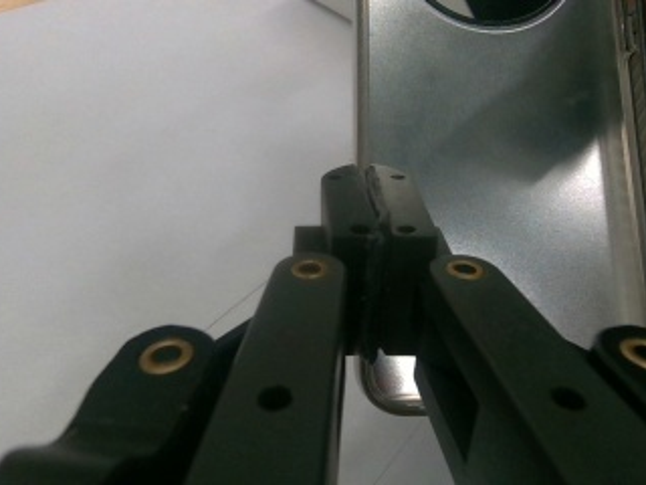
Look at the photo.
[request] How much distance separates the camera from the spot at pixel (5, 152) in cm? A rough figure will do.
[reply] It's roughly 24 cm from the lens.
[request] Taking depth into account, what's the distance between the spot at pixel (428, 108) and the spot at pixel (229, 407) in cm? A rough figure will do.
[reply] Roughly 10 cm.
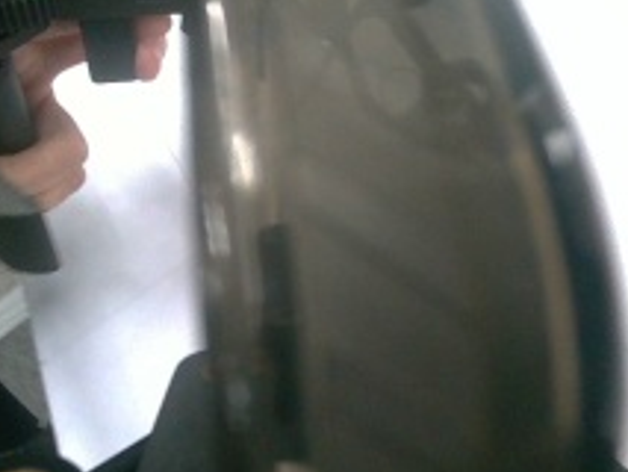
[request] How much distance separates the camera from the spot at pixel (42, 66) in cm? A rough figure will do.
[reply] It's roughly 23 cm from the lens.
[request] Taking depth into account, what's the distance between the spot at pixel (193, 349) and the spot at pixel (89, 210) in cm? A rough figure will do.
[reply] Roughly 13 cm.
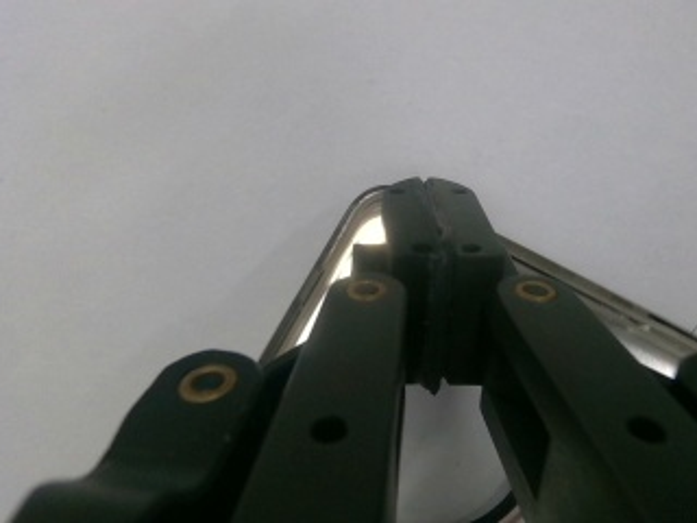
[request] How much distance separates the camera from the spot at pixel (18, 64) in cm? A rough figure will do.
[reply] It's roughly 13 cm from the lens.
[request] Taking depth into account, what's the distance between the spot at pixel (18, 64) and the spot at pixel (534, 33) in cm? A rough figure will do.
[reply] Roughly 14 cm.
